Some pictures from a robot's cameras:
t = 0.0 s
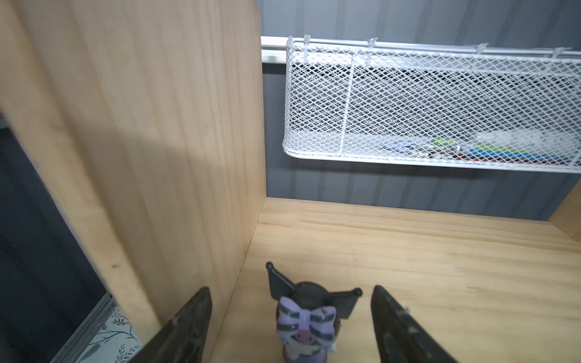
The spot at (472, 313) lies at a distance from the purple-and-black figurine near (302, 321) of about 0.16 meters.
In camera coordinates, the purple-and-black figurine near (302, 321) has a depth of 0.10 meters.
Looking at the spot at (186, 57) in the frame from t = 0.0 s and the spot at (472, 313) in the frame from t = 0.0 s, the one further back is the spot at (472, 313) in the frame from t = 0.0 s.
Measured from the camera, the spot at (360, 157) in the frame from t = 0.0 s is 0.23 meters away.
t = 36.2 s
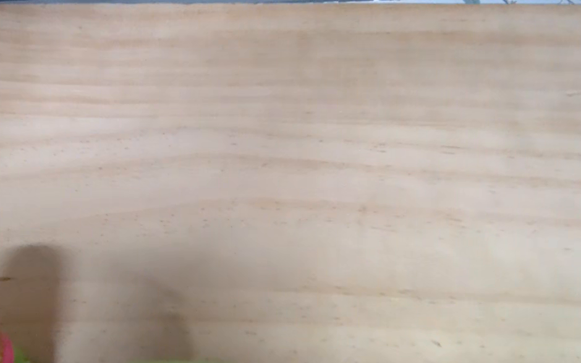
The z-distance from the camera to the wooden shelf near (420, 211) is 0.16 meters.
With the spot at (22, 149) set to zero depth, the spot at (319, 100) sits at 0.03 meters.
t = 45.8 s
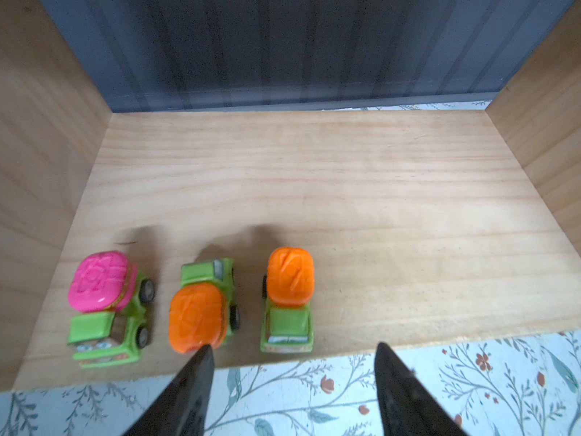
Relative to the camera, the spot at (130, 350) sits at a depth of 0.13 meters.
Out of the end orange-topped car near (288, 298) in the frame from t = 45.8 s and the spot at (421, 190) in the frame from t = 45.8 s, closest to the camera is the end orange-topped car near (288, 298) in the frame from t = 45.8 s.
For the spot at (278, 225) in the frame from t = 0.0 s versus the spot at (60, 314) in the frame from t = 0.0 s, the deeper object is the spot at (60, 314) in the frame from t = 0.0 s.
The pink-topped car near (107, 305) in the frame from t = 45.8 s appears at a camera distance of 0.12 meters.
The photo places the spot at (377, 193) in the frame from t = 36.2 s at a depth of 0.16 meters.
